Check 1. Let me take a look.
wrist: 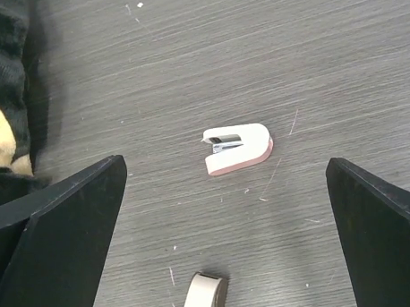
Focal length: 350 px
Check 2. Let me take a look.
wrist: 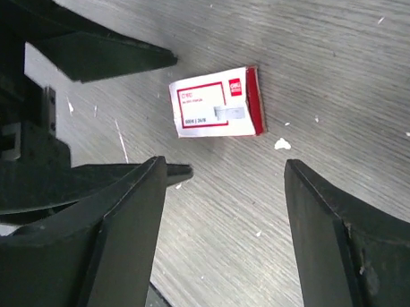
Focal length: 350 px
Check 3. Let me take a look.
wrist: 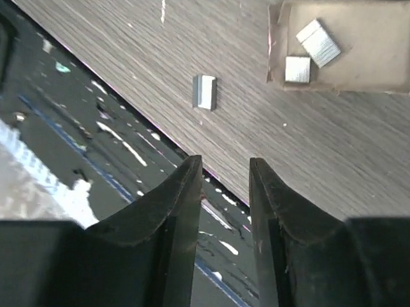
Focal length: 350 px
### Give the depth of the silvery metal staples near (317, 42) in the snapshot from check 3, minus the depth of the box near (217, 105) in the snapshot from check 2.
-2.0 inches

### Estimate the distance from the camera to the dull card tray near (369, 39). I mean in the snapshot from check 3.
6.1 inches

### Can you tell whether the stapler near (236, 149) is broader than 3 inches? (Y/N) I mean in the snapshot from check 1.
N

